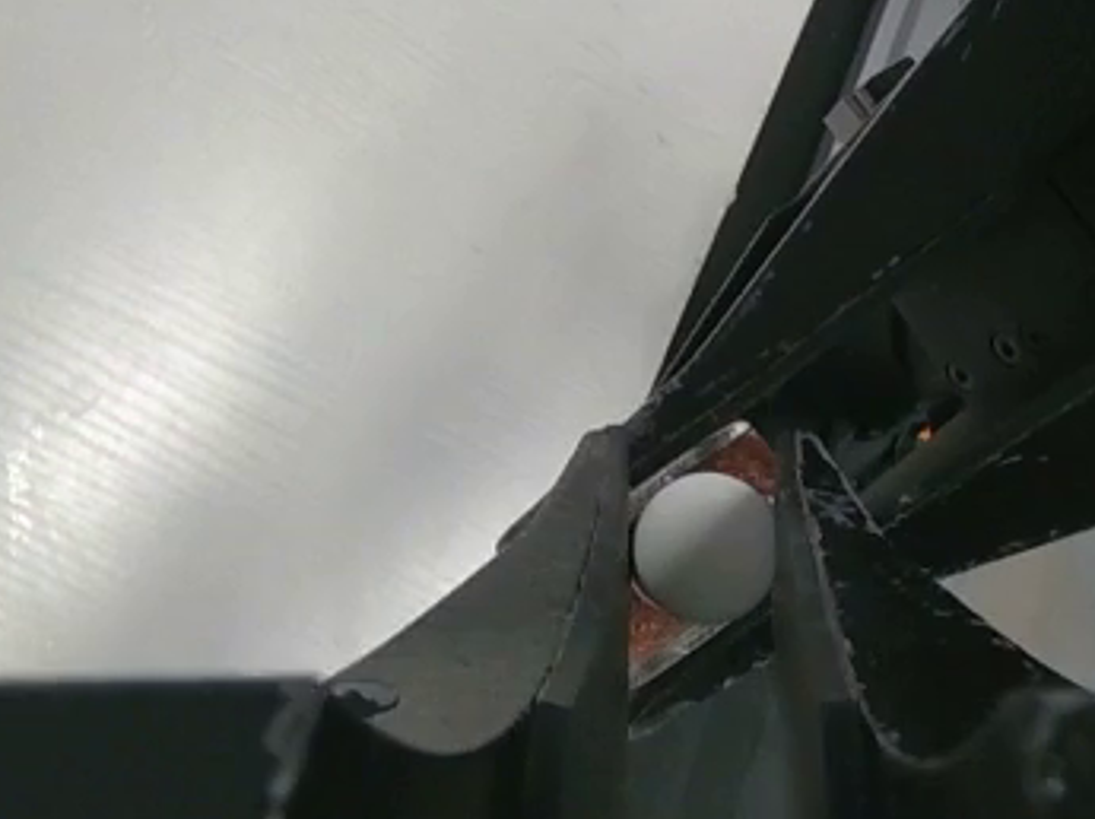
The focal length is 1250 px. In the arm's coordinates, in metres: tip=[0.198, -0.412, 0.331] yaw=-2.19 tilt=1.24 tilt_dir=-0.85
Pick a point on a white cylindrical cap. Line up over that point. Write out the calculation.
White cylindrical cap: pixel (706, 525)
Spot straight below the gripper: (180, 594)
Error right in the picture ≈ -0.008 m, after correcting for the viewing angle (in raw pixels, the point is right of the landing spot)
Error up in the picture ≈ -0.009 m, after correcting for the viewing angle (in raw pixels, the point is above the landing spot)
Picture right, in the arm's axes = (cos(yaw), sin(yaw)) = (cos(-2.19), sin(-2.19)) = (-0.580, -0.814)
Picture up, in the arm's axes = (-sin(yaw), cos(yaw)) = (0.814, -0.580)
Move = error right · picture right + error up · picture up = -0.008 · (-0.580, -0.814) + (-0.009) · (0.814, -0.580) = (-0.003, 0.012) m
Target = tip + move = (0.198, -0.412) + (-0.003, 0.012) = (0.195, -0.400) m
Length of the move = √((-0.003)² + 0.012²) = 0.012 m
Lined up to begin with (within 0.02 m)? 0.012 < 0.02, so yes
